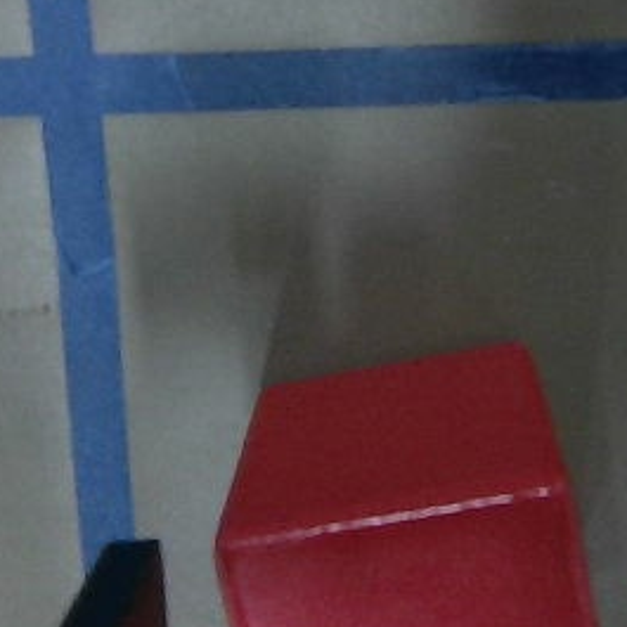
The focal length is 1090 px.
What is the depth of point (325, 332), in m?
0.185
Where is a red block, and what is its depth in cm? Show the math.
Position in the image: (396, 545)
Edge pixels: (226, 596), (577, 531)
Size in the image = √((577 - 226)² + (596 - 531)²) = 357 px
Physical size ≈ 4.5 cm
Distance = focal length · physical size / size in the image = 1090 · 4.5 / 357 = 13.7 cm
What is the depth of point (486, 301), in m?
0.184
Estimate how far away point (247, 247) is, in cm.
18.2
